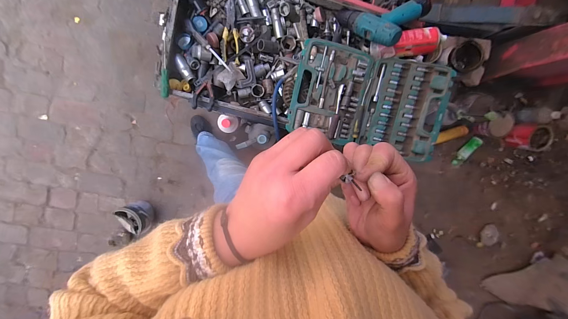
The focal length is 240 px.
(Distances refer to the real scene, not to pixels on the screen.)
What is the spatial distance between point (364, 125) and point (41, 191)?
162.6 cm

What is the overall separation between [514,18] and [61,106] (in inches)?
89.99

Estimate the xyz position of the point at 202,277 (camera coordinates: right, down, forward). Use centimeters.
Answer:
(-7.4, 10.7, 21.8)

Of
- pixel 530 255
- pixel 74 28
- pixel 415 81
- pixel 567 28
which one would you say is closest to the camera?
pixel 415 81

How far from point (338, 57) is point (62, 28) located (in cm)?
143.1

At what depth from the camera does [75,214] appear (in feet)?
4.231

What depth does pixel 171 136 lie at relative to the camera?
132.1cm

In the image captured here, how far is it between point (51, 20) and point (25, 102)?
1.430 feet

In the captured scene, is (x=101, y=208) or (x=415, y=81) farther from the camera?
(x=101, y=208)

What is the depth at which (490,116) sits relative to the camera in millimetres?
1071

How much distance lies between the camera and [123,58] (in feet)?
4.079

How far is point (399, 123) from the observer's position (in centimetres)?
63.0

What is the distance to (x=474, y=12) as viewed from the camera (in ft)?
3.762

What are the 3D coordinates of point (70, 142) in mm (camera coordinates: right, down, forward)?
(-1123, -90, 1262)

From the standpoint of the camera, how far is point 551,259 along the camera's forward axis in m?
1.585

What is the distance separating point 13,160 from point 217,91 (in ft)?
4.465

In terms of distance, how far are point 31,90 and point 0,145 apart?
318 millimetres

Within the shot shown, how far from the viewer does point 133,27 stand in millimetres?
1233

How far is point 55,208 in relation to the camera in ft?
4.179

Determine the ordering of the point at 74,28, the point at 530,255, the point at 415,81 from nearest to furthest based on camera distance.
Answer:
the point at 415,81, the point at 74,28, the point at 530,255

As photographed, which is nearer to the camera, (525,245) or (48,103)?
(48,103)

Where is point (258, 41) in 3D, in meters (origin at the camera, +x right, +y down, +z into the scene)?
(-0.069, -0.313, 0.637)

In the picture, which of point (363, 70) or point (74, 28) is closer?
point (363, 70)
